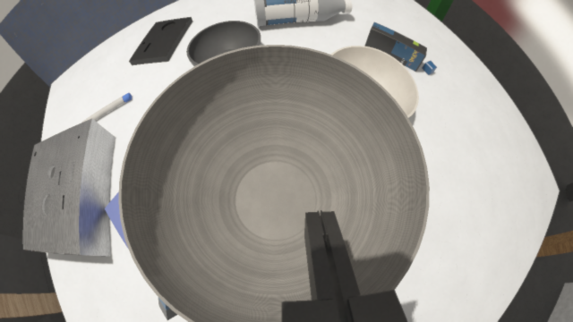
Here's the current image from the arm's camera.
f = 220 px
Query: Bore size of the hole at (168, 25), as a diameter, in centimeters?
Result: 3.2
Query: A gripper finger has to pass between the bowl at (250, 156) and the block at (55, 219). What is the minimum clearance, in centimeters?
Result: 12.9
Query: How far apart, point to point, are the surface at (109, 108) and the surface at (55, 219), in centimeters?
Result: 20.3
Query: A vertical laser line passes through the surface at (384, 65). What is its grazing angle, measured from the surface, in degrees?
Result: 30
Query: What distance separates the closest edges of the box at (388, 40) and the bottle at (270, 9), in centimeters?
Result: 5.9
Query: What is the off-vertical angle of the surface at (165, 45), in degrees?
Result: 90
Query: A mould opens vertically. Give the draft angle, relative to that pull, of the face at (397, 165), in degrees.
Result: 14
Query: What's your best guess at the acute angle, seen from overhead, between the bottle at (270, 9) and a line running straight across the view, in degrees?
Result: 10
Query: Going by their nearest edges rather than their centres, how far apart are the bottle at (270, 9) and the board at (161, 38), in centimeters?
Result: 13.6
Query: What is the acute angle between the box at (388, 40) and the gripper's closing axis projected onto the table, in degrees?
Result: 29
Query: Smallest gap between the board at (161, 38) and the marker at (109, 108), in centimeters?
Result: 7.5
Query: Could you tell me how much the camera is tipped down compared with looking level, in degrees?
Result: 69
